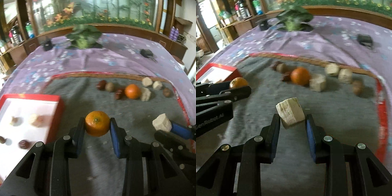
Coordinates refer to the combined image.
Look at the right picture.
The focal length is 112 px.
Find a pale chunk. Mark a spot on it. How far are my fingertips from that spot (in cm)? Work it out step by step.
Where the fingertips would meet: pixel (291, 120), depth ≈ 12.9 cm
Pale chunk: pixel (290, 112), depth ≈ 11.0 cm
Ahead = object depth − fingertip depth = 11.0 − 12.9 = -1.9 cm
Right of the fingertips ≈ -0.1 cm
Down from the fingertips ≈ -1.3 cm
Distance = √(ahead² + right² + down²) = √((-1.9)² + (-0.1)² + (-1.3)²) = 2.3 cm
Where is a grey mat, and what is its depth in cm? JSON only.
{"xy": [334, 114], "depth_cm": 15.9}
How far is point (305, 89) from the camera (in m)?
0.204
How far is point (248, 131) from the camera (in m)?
0.168
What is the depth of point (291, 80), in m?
0.225
